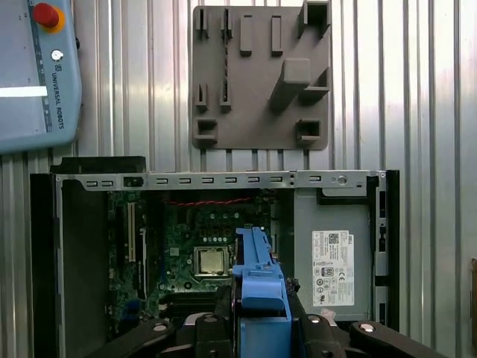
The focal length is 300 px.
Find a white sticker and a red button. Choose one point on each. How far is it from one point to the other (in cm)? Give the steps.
White sticker: pixel (332, 262), depth ≈ 30.0 cm
Red button: pixel (45, 15), depth ≈ 39.1 cm
Difference across the image ≈ 46.7 cm
Depth difference = 39.1 − 30.0 = 9.1 cm
Total distance = √(difference across the image² + depth difference²) = √(46.7² + 9.1²) = 47.6 cm
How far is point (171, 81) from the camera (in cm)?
45.0
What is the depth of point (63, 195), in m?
0.293
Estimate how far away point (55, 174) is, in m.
0.291
